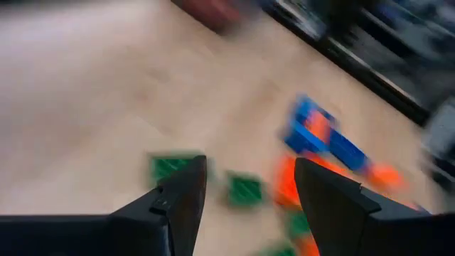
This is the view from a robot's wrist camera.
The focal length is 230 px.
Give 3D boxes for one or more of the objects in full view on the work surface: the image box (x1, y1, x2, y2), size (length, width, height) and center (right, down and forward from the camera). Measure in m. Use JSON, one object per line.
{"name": "green block", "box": [229, 174, 264, 206], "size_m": [0.037, 0.033, 0.020], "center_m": [0.021, 0.075, 0.272]}

